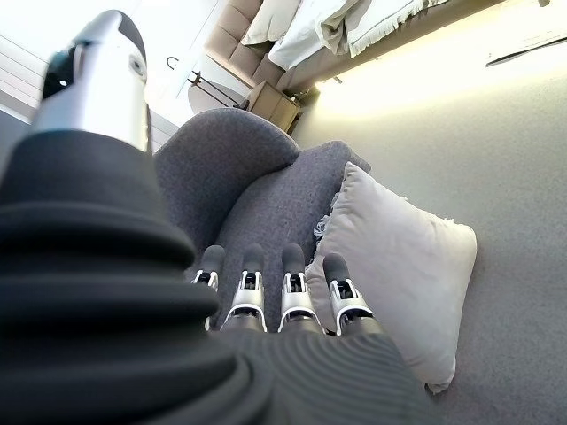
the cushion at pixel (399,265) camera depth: 56.0 cm
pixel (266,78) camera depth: 212.4 cm
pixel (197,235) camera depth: 105.1 cm
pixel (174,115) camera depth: 193.7 cm
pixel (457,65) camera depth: 95.9 cm
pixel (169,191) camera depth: 104.5 cm
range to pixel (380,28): 103.7 cm
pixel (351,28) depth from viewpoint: 117.6 cm
